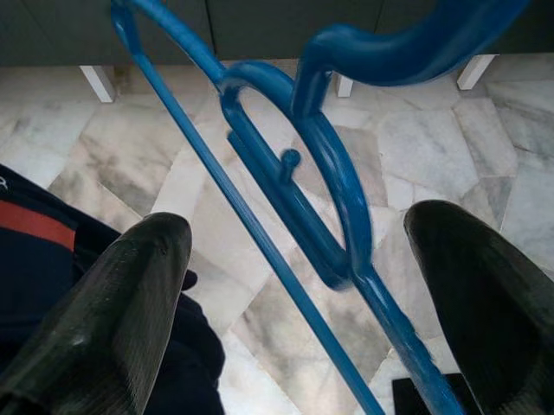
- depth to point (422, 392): 9.7 centimeters
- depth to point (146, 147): 101.6 centimeters
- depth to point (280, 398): 74.7 centimeters
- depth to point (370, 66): 6.5 centimeters
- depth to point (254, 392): 75.1 centimeters
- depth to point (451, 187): 96.0 centimeters
